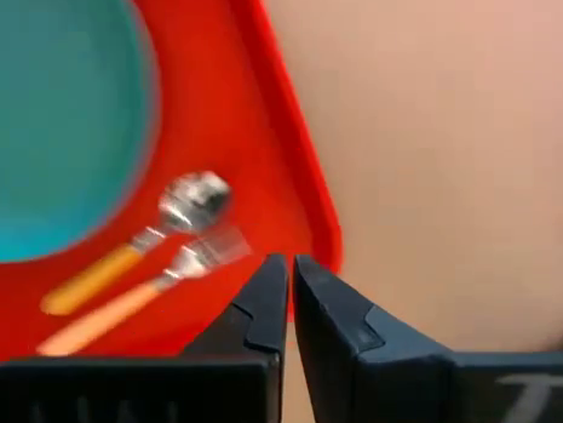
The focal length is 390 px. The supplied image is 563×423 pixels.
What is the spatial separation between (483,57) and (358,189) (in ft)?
0.56

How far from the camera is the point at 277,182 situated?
0.38 metres

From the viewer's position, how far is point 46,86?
329 millimetres

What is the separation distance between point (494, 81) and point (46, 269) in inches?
18.53

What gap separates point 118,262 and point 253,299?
1.094 feet

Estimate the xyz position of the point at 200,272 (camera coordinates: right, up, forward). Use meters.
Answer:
(-0.081, -0.060, 0.388)

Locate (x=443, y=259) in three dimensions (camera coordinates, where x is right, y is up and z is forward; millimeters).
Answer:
(167, -50, 415)

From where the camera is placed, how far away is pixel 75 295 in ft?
1.22

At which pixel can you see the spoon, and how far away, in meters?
(191, 205), 0.366 meters

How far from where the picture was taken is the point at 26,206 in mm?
334

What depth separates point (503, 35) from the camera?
1.239 feet

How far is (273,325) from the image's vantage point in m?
0.07

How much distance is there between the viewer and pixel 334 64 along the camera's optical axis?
37.1 cm

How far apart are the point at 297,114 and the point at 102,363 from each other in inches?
13.21

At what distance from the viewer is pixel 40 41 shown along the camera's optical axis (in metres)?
0.32
